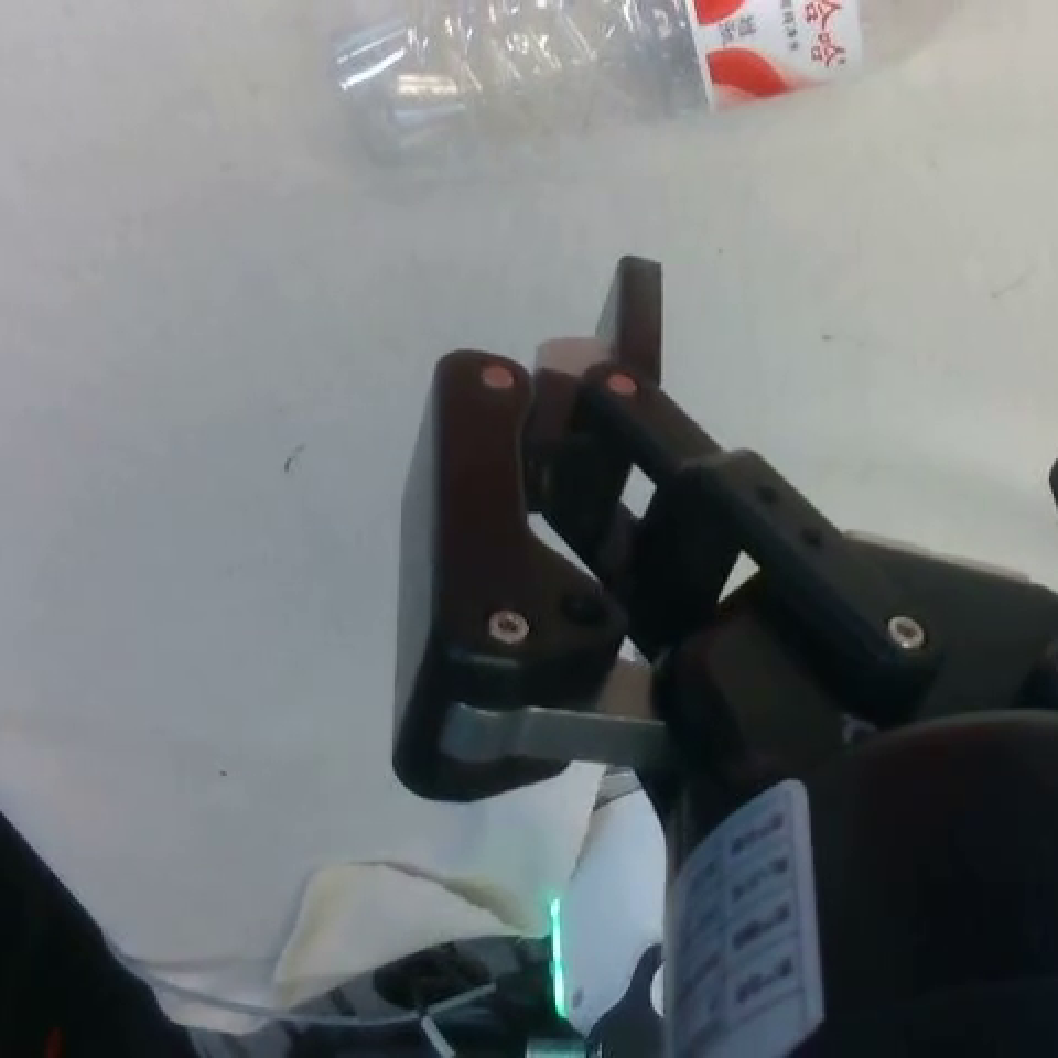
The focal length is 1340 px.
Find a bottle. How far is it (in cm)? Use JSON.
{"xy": [433, 76], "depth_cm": 45.5}
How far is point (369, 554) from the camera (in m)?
0.594
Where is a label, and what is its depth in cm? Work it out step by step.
Pixel: (761, 49)
Endpoints: (699, 54), (860, 54)
Size in the image = 860 - 699 = 161 px
Real size: about 4.8 cm
Depth = focal length * real size / size in the image = 1340 * 4.8 / 161 = 40.0 cm
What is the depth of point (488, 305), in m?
0.515
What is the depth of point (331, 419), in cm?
54.4
